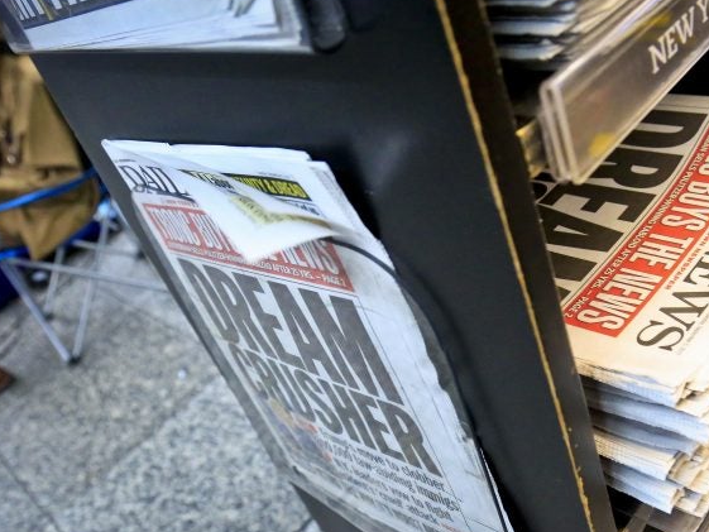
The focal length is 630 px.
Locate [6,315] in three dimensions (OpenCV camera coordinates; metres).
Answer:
(-1.47, 0.21, 2.66)

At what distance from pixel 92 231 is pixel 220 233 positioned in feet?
7.97

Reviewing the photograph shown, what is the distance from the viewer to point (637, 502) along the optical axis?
56cm

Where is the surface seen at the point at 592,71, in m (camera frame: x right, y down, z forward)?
(0.12, -0.10, 0.33)

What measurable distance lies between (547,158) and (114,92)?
1.25ft

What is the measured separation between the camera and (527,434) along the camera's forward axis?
17.8 inches

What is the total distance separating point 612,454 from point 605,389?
5 cm

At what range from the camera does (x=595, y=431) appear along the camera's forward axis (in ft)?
1.68

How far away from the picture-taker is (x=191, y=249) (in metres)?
0.61

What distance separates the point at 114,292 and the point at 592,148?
2392 millimetres

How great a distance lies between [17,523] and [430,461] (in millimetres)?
1535

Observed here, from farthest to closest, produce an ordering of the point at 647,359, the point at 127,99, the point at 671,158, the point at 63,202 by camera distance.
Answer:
1. the point at 63,202
2. the point at 671,158
3. the point at 127,99
4. the point at 647,359

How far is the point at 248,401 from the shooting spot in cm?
82

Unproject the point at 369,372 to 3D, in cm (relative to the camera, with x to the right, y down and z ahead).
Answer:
(1, 9, 52)

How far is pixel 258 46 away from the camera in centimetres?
33

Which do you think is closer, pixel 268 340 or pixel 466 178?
pixel 466 178

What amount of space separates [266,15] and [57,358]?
7.37ft

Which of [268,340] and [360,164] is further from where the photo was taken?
[268,340]

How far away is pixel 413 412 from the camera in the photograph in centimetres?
52

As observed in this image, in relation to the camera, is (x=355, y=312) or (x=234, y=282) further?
(x=234, y=282)

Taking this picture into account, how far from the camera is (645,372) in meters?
0.44

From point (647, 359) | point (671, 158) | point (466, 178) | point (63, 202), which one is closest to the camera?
point (466, 178)

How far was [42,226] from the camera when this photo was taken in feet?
6.55
